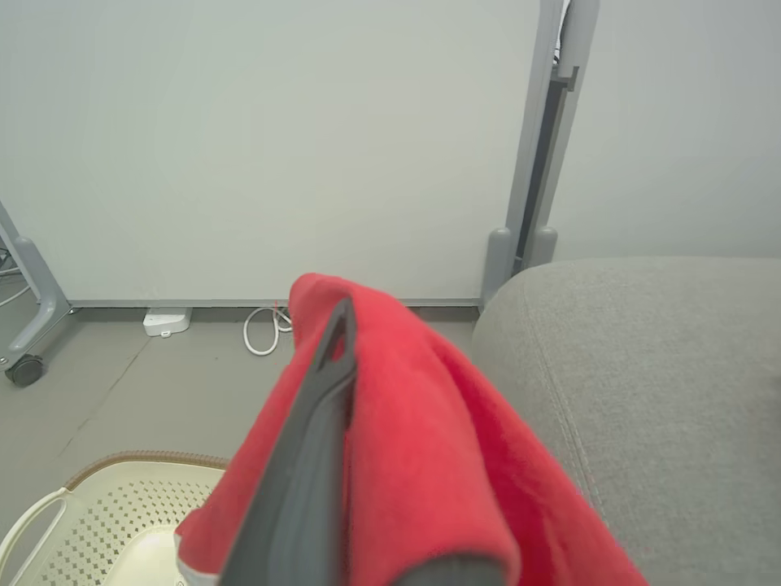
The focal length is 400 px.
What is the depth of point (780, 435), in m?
0.228
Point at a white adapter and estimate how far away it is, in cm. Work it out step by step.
Position in the image: (167, 320)
Endpoints: (143, 322), (189, 322)
Apparent size = 189 - 143 = 46 px
Actual size ≈ 10.2 cm
Depth = focal length * actual size / apparent size = 400 * 10.2 / 46 = 88.7 cm
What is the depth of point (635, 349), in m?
0.306
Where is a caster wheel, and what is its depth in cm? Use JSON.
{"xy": [26, 371], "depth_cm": 78.5}
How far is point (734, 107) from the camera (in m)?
0.570
